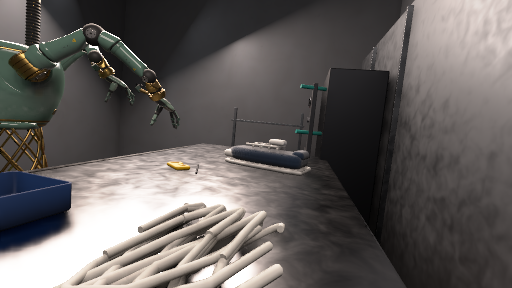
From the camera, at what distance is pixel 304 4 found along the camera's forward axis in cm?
281.8

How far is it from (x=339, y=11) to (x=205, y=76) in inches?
66.94

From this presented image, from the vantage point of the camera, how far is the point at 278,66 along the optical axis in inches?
114.92

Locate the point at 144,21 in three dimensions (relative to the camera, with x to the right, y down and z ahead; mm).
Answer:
(-1433, -1574, 3215)

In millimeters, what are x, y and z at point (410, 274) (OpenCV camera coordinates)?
(638, 539, 1033)

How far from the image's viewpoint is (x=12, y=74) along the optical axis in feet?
2.825

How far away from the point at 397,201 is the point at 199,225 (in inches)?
46.00

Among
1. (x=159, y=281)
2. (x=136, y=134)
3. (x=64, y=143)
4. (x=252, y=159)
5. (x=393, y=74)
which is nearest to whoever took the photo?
(x=159, y=281)

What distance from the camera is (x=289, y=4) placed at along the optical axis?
2850 mm

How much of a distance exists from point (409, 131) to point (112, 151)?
3.375m

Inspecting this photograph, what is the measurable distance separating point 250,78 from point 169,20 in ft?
4.229

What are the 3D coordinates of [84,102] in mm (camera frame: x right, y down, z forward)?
(-1928, -467, 2813)

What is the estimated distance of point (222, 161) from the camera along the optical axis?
1215mm

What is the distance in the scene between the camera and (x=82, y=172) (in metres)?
0.767

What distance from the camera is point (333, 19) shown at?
276.9 cm

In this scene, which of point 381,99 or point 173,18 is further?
point 173,18

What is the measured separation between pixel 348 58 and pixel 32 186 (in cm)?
288.6

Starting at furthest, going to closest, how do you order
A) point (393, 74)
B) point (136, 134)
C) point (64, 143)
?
1. point (136, 134)
2. point (64, 143)
3. point (393, 74)

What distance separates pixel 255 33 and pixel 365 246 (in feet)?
9.553

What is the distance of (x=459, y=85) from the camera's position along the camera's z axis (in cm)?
84.1

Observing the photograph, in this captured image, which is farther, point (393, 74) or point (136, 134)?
point (136, 134)

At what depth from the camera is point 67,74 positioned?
2581 mm

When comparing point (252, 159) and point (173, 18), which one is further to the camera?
point (173, 18)
